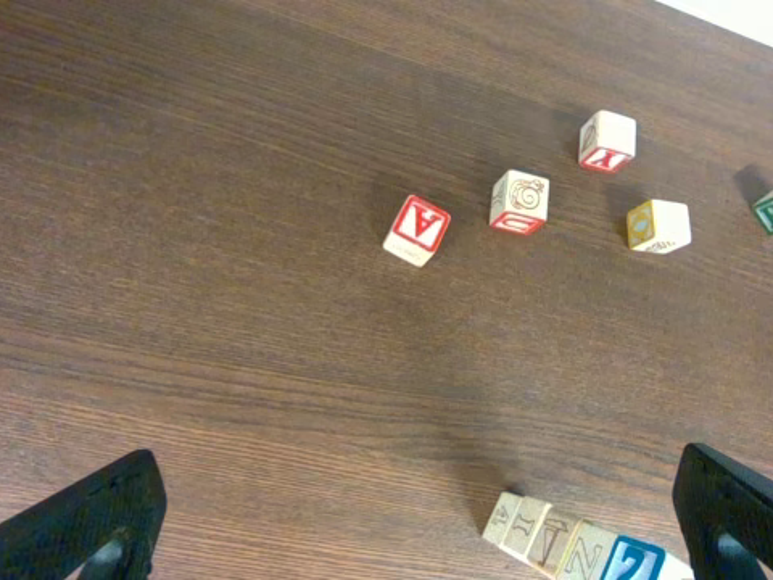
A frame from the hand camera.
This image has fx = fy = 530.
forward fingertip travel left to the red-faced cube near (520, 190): 28cm
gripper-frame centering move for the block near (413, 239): left by 1cm, down by 4cm
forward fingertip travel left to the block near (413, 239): 23cm
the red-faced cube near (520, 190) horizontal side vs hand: right
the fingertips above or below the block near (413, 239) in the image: below
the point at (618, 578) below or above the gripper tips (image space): below
